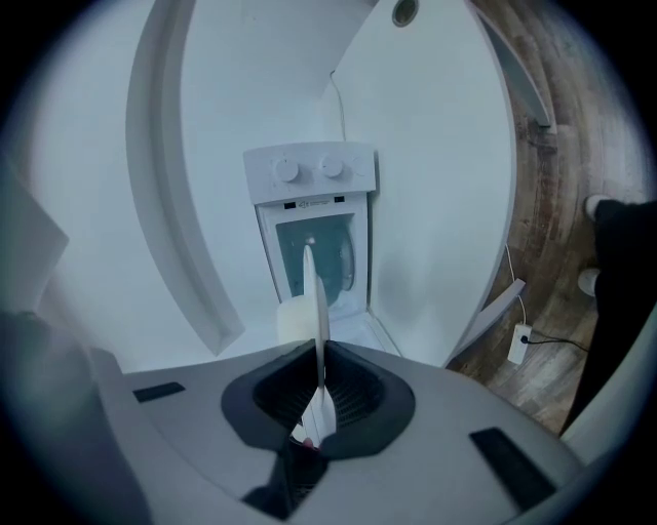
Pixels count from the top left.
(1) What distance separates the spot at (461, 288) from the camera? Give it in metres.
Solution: 0.174 m
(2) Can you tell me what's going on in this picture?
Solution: A fisheye view from a gripper shows a small white appliance with two knobs and a bluish window between white surfaces, with someone's dark-clothed leg over a wood-look floor on the right.
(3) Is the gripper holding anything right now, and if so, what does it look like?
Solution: It appears to be holding a thin, whitish, flat object seen nearly edge-on.
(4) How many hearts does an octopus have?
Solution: Three hearts
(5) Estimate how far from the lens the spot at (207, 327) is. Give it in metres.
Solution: 0.627 m
